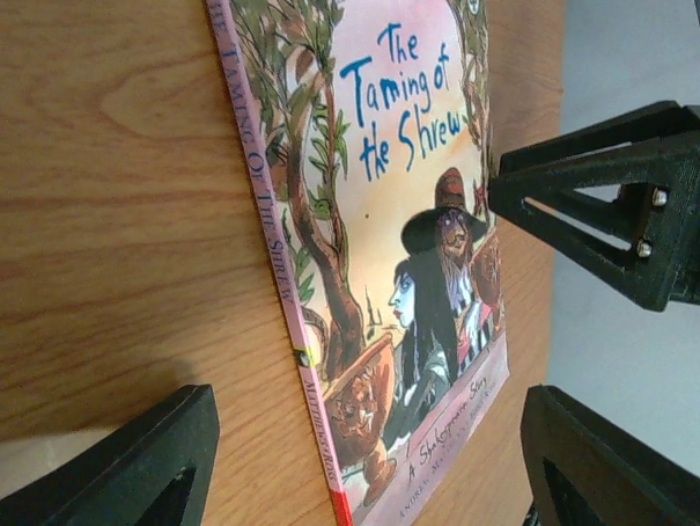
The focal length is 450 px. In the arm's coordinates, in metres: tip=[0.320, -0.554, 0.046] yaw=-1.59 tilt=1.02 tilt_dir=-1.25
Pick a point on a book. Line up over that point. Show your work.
Book: at (355, 68)
Where the gripper would land: (264, 378)
Error right in the picture ≈ 0.033 m
Error up in the picture ≈ 0.080 m
Picture right, in the arm's axes = (cos(yaw), sin(yaw)) = (cos(-1.59), sin(-1.59)) = (-0.019, -1.000)
Picture up, in the arm's axes = (-sin(yaw), cos(yaw)) = (1.000, -0.019)
Move = error right · picture right + error up · picture up = 0.033 · (-0.019, -1.000) + 0.080 · (1.000, -0.019) = (0.079, -0.035) m
Target = tip + move = (0.320, -0.554) + (0.079, -0.035) = (0.399, -0.589) m
Distance to move = √(0.079² + (-0.035)²) = 0.086 m
Lined up before moving (within 0.02 m)? 0.086 ≥ 0.02, so no
